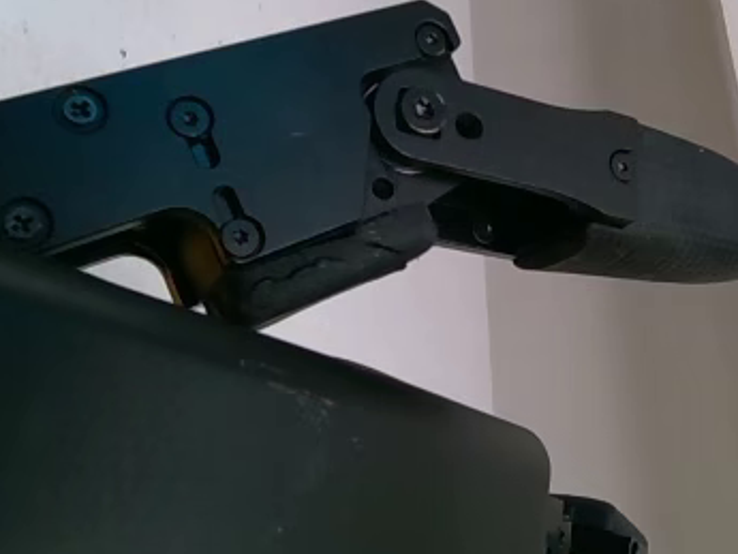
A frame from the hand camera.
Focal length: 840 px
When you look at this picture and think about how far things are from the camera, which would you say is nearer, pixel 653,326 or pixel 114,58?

Pixel 114,58.

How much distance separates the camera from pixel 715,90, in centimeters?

84.2 centimeters.

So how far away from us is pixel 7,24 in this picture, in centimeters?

25.9 centimeters.

